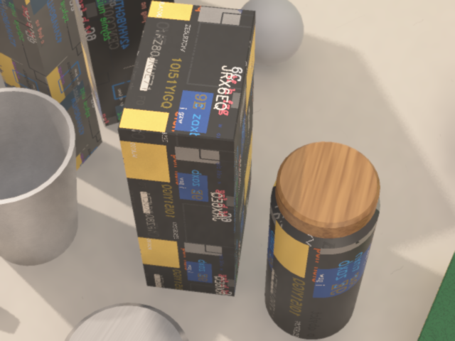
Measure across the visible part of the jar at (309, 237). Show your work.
Real size ≈ 5.9 cm
Edges: (269, 228), (368, 252)
Size in pixels = √((368 - 269)² + (252 - 228)²) = 102 px
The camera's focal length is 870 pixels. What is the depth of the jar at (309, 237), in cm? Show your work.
Distance = focal length · real size / size in pixels = 870 · 5.9 / 102 = 50.3 cm
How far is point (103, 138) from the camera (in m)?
0.671
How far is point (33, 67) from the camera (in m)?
0.559
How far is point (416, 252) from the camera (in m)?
0.613
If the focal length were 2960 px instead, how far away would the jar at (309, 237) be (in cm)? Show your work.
Distance = focal length · real size / size in pixels = 2960 · 5.9 / 102 = 171.2 cm
